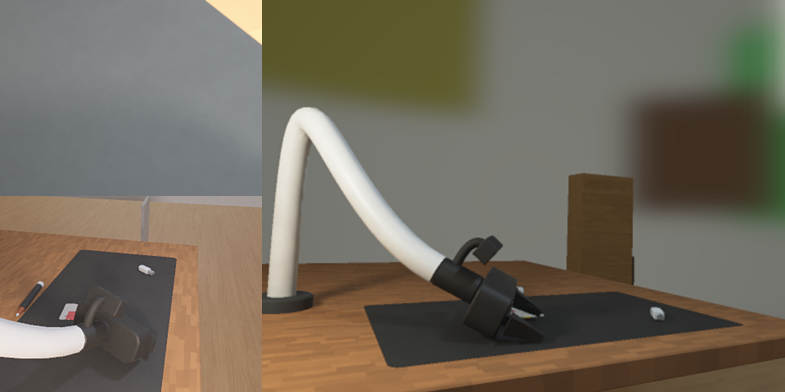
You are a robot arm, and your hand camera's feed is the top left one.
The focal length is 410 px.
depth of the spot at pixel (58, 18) 19.7 cm
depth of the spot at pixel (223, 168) 12.2 cm
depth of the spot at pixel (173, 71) 15.9 cm
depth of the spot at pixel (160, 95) 14.9 cm
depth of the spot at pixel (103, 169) 12.7 cm
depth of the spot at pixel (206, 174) 12.1 cm
